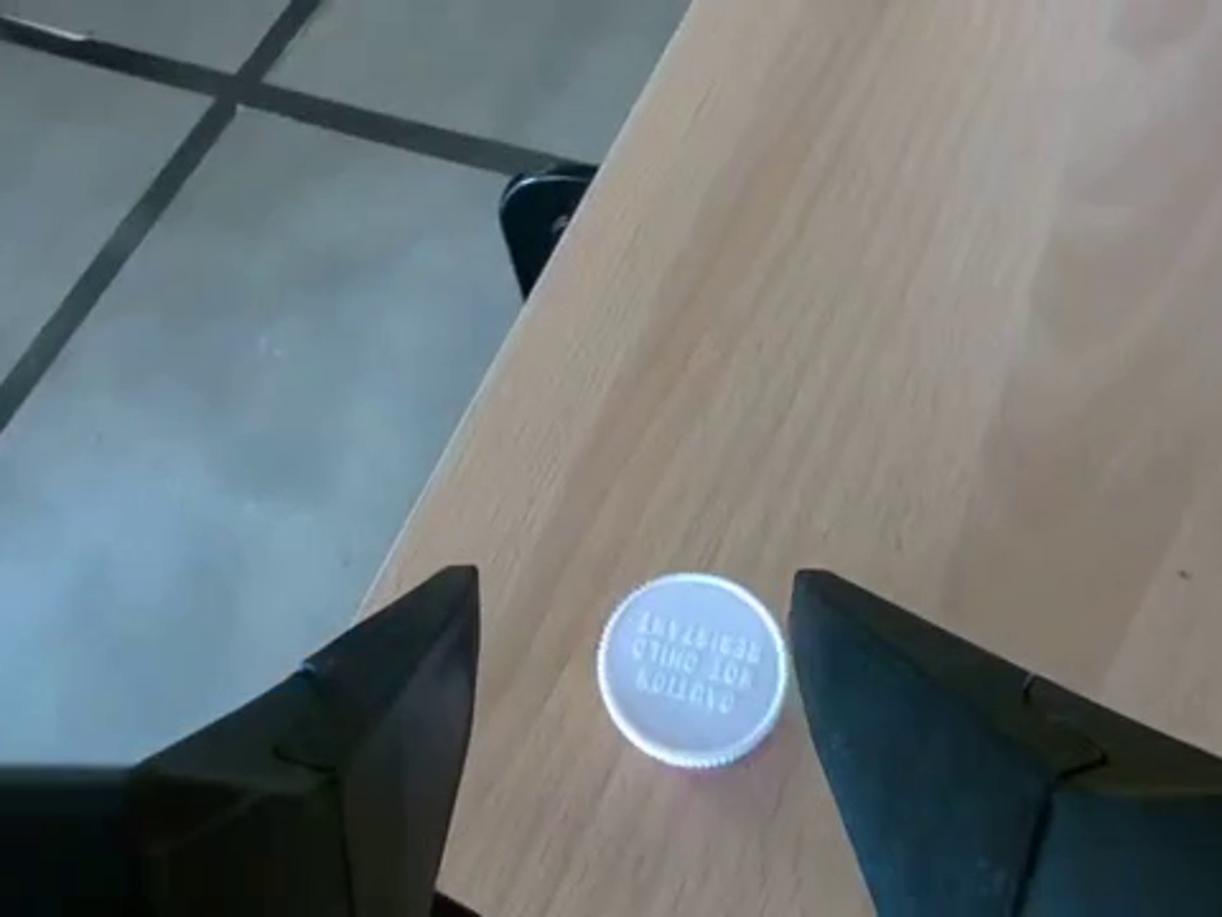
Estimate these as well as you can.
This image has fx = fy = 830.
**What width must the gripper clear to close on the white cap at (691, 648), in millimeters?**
My estimate is 26 mm.

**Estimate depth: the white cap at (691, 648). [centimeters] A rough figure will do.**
That's 11 cm.

